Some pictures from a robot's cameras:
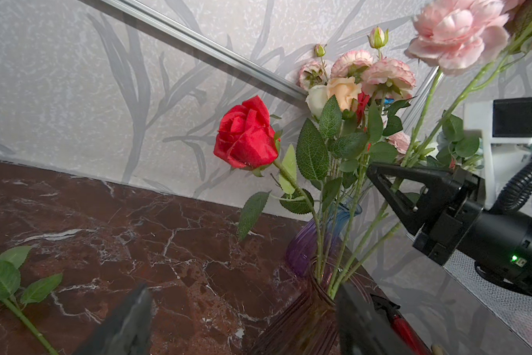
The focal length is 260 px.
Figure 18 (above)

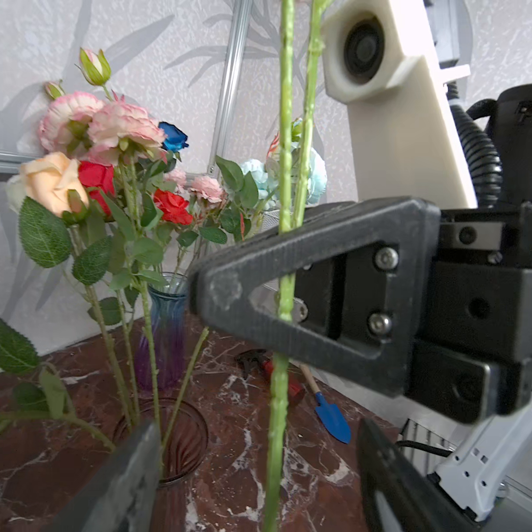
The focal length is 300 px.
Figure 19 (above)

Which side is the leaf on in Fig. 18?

left

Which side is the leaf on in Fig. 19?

left

